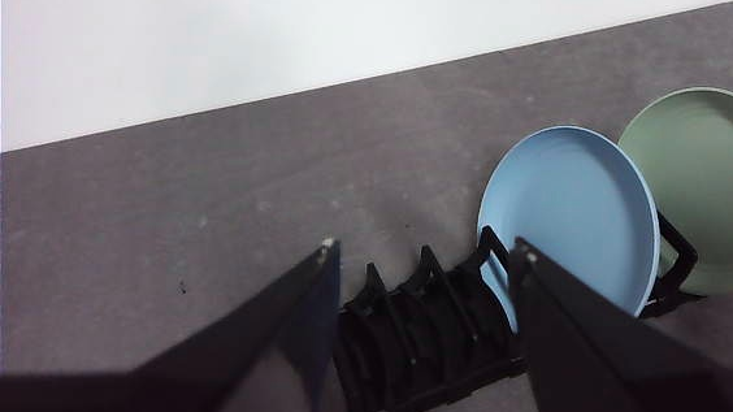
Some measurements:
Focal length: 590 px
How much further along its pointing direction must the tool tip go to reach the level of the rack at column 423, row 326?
13.1 in forward.

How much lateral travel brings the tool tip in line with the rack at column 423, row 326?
It's 0.1 in to the left.

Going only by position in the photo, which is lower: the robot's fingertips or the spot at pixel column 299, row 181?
The robot's fingertips are lower in the photo.

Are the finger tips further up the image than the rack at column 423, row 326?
Yes.

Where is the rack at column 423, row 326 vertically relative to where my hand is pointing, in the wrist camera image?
You need 11.0 in down.

